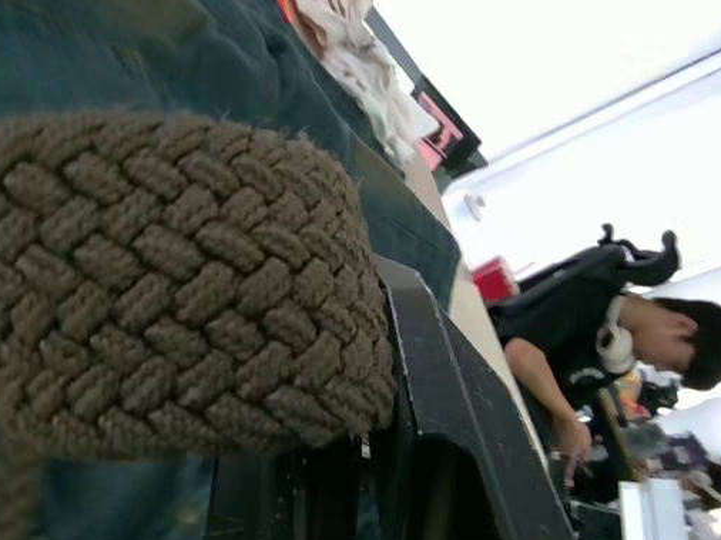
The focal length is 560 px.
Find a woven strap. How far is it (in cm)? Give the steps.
Position in the image: (156, 282)
Edges: (126, 113), (141, 458)
Size in pixels = √((141 − 126)² + (458 − 113)²) = 345 px
Real size ≈ 3.5 cm
Depth = focal length × real size / size in pixels = 560 × 3.5 / 345 = 5.7 cm
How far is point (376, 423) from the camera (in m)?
0.061
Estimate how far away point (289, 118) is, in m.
0.369
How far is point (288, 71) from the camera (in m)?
0.379
